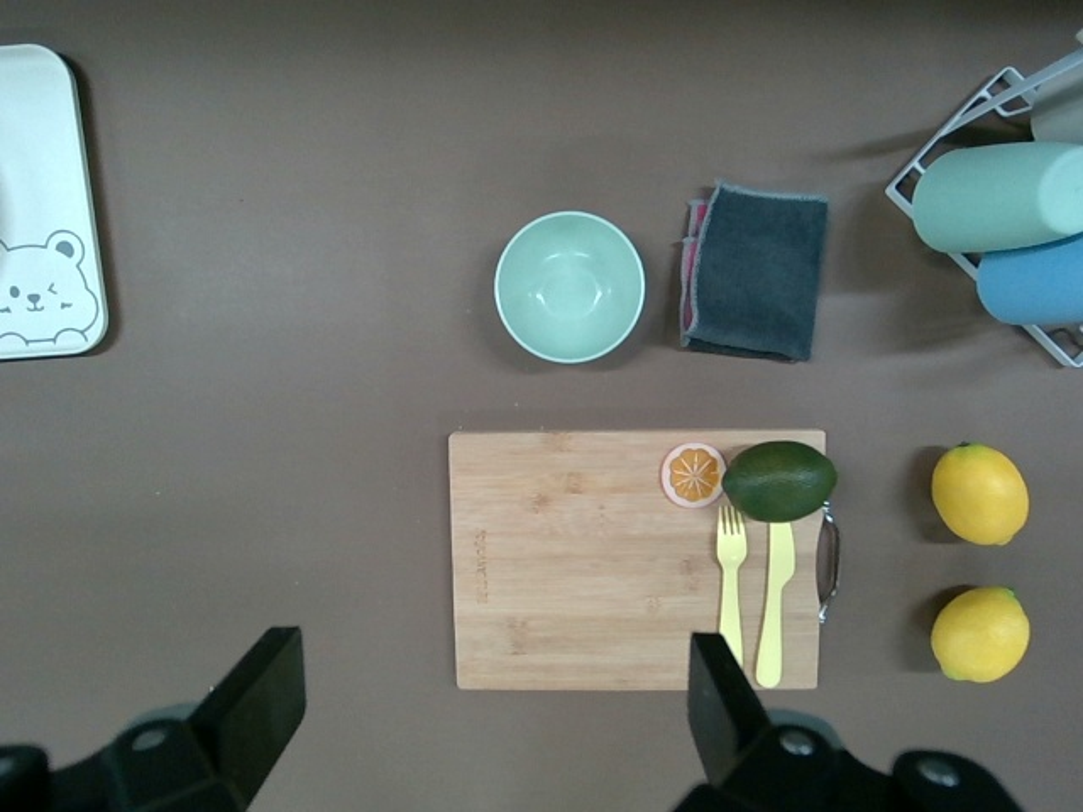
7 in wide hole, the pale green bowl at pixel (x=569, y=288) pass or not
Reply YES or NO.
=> YES.
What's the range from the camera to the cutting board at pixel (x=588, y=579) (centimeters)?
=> 58.8 cm.
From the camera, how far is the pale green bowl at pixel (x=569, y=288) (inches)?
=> 22.2 in.
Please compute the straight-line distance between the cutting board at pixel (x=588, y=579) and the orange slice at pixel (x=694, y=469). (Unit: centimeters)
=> 13.7 cm.
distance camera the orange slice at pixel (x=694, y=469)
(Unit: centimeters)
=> 57.0 cm.
